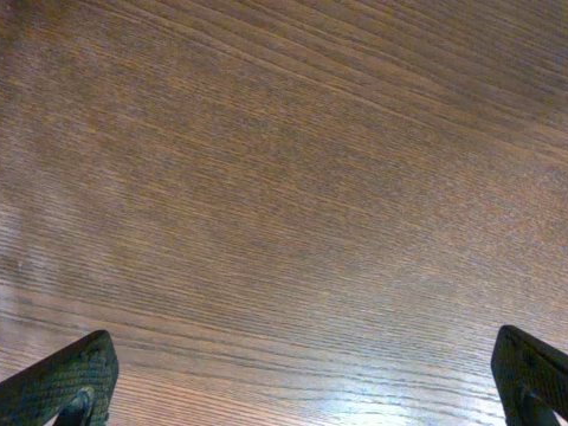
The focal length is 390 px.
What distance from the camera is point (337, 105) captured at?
0.195 m

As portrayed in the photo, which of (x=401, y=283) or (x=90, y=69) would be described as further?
(x=401, y=283)

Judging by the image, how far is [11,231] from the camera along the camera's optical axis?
0.651 feet

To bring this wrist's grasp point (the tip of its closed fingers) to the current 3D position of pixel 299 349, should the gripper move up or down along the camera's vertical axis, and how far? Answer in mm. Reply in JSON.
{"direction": "down", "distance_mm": 43}

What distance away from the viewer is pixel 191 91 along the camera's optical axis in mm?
191

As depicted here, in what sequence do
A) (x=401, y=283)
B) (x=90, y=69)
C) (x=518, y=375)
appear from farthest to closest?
(x=401, y=283), (x=90, y=69), (x=518, y=375)

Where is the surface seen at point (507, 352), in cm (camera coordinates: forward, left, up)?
(8.7, -5.2, -3.3)

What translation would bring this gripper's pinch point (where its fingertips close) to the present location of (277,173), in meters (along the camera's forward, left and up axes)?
(0.104, 0.008, 0.054)

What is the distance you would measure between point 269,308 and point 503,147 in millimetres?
155

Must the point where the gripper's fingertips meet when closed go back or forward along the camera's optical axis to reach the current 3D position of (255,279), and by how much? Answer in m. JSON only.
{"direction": "forward", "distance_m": 0.112}

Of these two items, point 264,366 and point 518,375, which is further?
point 264,366

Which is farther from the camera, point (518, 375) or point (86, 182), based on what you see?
point (86, 182)

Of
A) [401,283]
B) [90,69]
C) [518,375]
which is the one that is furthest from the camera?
[401,283]

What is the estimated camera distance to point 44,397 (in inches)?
2.87

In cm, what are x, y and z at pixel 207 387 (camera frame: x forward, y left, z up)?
(21.6, 4.2, -9.7)

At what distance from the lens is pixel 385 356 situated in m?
0.217

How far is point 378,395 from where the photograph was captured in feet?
0.725

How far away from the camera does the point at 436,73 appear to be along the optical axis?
0.194m

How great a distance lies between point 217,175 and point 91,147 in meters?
0.062

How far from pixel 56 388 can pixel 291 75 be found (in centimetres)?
16.2

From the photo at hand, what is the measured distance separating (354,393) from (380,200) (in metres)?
0.113

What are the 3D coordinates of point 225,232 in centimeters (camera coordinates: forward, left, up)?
(20.3, 3.0, -1.0)

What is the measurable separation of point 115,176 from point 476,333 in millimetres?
216

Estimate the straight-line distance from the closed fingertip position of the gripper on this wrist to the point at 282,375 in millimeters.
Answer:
135

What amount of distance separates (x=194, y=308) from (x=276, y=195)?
74 mm

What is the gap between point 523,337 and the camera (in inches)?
3.18

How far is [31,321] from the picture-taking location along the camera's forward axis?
0.206m
